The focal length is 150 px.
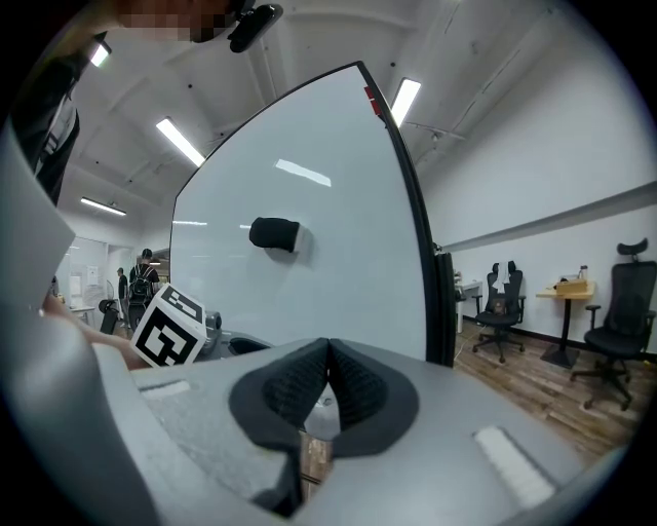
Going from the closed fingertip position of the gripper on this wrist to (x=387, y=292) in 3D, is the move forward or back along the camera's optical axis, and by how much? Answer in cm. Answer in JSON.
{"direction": "forward", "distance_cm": 11.0}

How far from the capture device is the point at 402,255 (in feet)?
0.691

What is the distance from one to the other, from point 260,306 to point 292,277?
111mm

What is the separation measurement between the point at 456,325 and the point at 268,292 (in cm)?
33.1

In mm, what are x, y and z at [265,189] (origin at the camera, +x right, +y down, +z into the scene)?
(-152, -172, 333)

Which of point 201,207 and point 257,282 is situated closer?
point 257,282

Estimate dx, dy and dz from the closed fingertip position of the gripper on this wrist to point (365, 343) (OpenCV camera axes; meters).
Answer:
(0.064, 0.074, 0.118)

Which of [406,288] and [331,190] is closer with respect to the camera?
[406,288]

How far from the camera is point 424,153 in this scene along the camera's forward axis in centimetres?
208.3

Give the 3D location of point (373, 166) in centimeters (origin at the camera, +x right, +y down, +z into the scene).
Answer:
(7.3, -16.1, 23.3)

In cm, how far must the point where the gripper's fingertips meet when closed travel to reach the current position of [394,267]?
15.5

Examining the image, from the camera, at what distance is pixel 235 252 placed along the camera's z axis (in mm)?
365

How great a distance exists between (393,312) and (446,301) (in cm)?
7.4

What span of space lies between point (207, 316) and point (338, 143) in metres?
0.363

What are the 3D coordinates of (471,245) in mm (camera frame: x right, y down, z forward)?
(2263, -277, 1963)

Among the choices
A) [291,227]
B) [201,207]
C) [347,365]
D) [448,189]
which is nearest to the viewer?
[347,365]

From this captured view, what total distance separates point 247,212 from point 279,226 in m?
0.167

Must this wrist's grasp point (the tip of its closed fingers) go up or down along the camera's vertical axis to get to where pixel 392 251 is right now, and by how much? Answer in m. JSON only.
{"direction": "up", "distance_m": 0.069}

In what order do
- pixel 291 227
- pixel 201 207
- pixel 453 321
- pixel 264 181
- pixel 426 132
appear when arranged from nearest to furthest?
pixel 453 321
pixel 291 227
pixel 264 181
pixel 201 207
pixel 426 132

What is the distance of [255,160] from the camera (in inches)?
14.29

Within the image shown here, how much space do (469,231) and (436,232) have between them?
2.337 ft

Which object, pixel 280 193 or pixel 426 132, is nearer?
pixel 280 193

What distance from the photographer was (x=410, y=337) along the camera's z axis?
0.652 feet

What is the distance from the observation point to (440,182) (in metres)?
2.326

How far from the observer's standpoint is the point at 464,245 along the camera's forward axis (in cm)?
206.7

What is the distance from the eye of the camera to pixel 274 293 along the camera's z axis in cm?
30.2

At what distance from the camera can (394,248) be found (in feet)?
0.709
